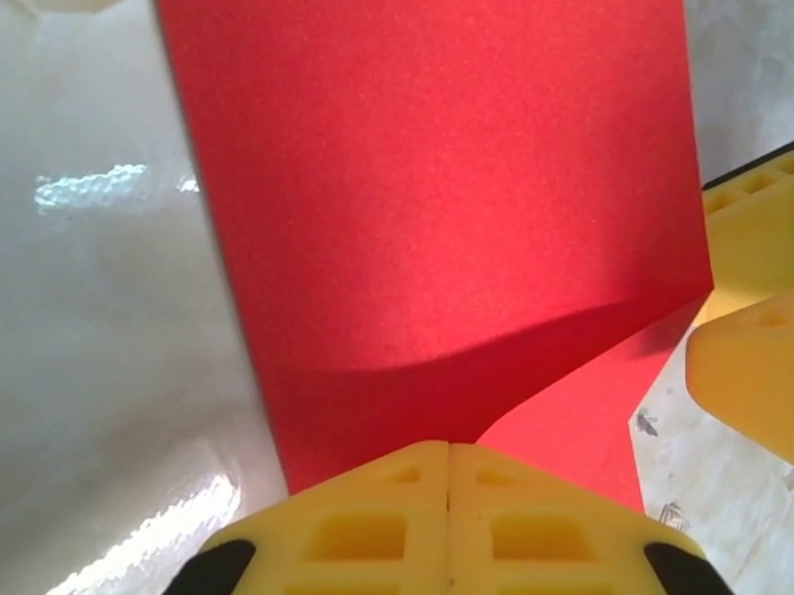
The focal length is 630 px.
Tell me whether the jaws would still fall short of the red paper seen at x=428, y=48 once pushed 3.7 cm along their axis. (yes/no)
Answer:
yes
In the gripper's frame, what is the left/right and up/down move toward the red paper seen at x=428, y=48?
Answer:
0.4 cm to the left; 5.4 cm up
